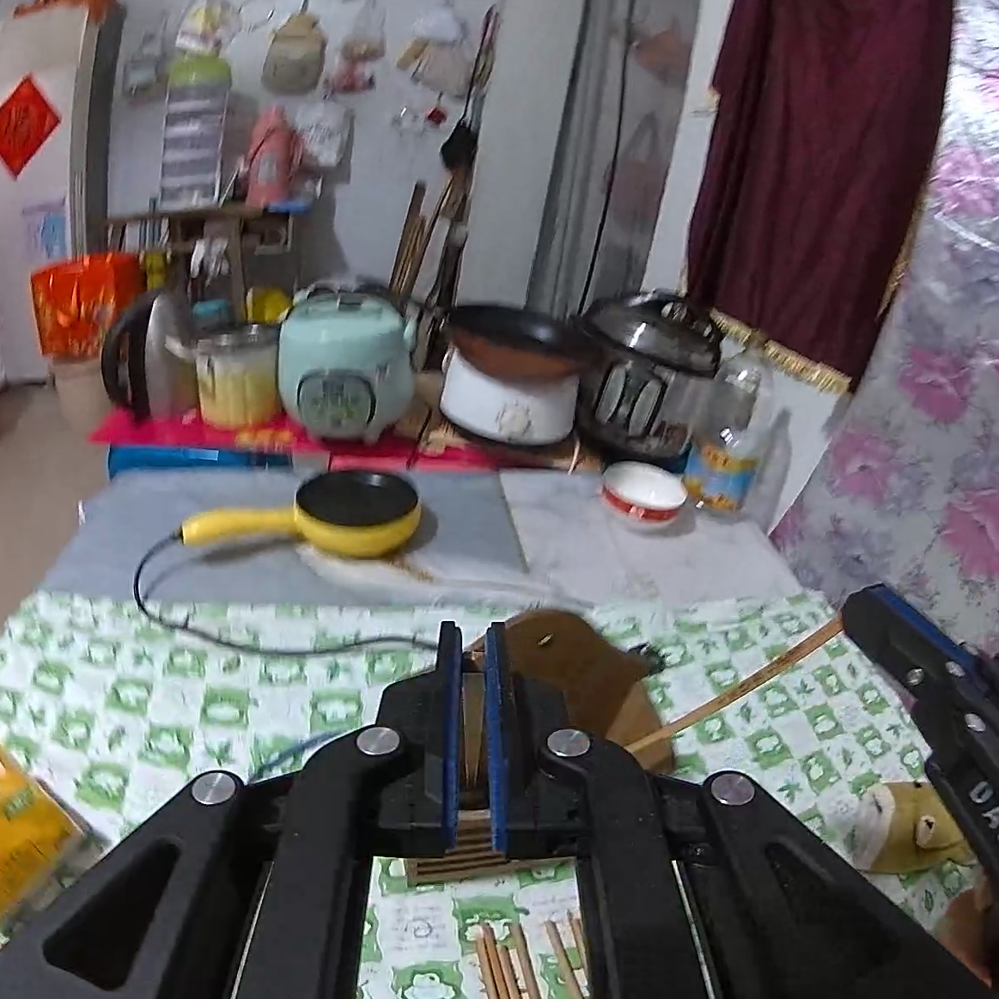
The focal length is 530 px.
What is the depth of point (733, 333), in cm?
87.5
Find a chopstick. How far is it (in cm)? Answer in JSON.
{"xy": [554, 935], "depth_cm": 25.6}
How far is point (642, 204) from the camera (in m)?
2.000
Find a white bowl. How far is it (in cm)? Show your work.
Pixel: (644, 496)
Endpoints: (602, 477), (680, 514)
Size in the image = √((680 - 602)² + (514 - 477)²) = 86 px
Actual size ≈ 11.9 cm
Depth = focal length · actual size / size in the image = 530 · 11.9 / 86 = 73.3 cm
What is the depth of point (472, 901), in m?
0.276
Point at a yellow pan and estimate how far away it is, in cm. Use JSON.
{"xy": [344, 512], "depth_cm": 59.8}
